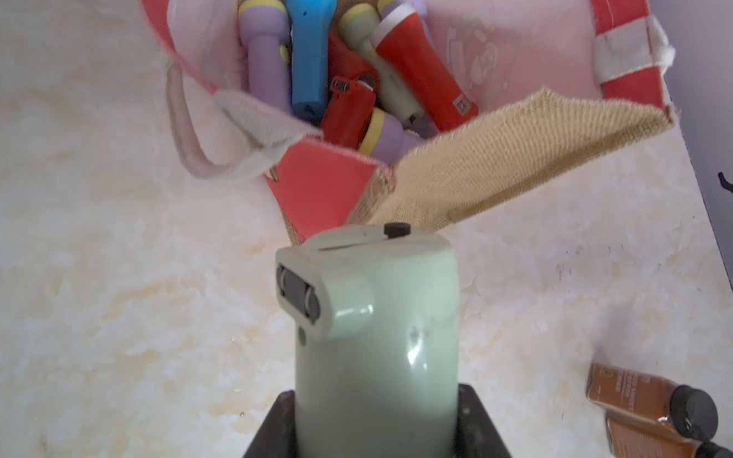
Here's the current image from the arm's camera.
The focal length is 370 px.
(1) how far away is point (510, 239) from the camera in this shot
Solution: Around 442 mm.
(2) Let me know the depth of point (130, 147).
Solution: It's 332 mm away.
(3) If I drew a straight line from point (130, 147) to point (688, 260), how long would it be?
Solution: Around 708 mm, point to point.
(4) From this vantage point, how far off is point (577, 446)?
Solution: Maybe 429 mm.
